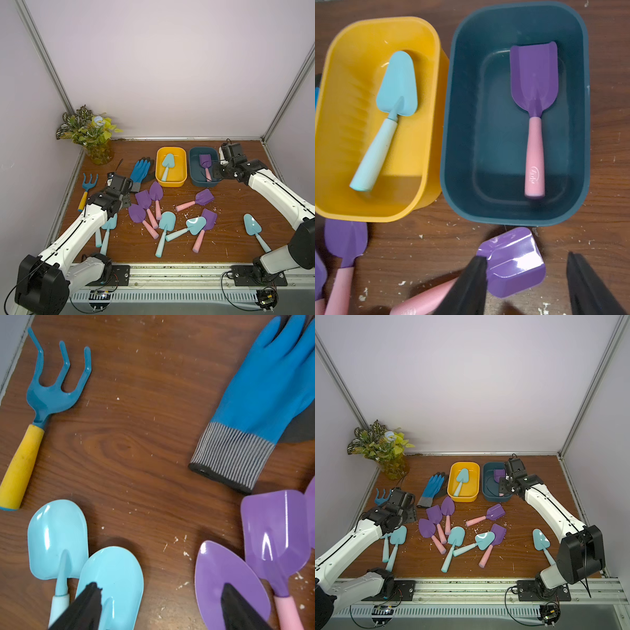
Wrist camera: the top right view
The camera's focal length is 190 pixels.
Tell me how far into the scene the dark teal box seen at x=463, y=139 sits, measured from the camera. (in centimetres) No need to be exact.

Maybe 28 centimetres.

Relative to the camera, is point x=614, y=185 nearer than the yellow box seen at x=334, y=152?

yes

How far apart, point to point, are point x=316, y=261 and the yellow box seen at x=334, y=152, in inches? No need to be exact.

Close to 6 inches.

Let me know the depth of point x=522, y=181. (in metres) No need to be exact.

0.26 metres or so.

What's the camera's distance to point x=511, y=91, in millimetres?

Approximately 270 millimetres.

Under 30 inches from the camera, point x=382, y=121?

yes

